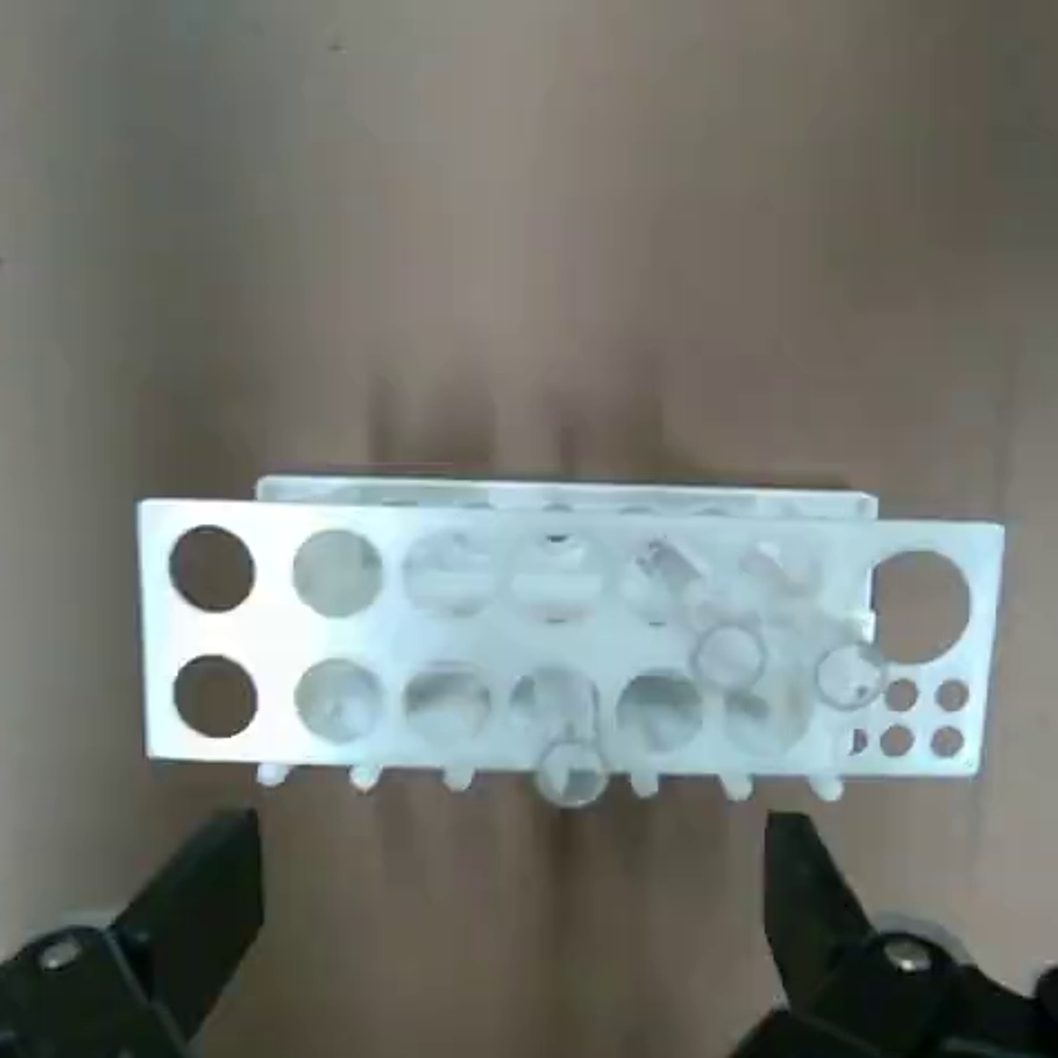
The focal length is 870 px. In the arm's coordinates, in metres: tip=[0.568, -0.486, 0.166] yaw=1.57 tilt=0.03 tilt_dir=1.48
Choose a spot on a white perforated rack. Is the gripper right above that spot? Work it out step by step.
White perforated rack: at (576, 634)
Where the gripper would land: (527, 702)
Offset right in the picture ≈ 0.013 m
Offset up in the picture ≈ 0.018 m
Picture right, in the arm's axes = (cos(yaw), sin(yaw)) = (cos(1.57), sin(1.57)) = (0.001, 1.000)
Picture up, in the arm's axes = (-sin(yaw), cos(yaw)) = (-1.000, 0.001)
Move = offset right * picture right + offset up * picture up = 0.013 * (0.001, 1.000) + 0.018 * (-1.000, 0.001) = (-0.018, 0.013) m
New position = tip + move = (0.568, -0.486) + (-0.018, 0.013) = (0.550, -0.473) m
Length of the move = sqrt((-0.018)^2 + 0.013^2) = 0.022 m
Lined up (within 0.02 m)? 0.022 >= 0.02, so no
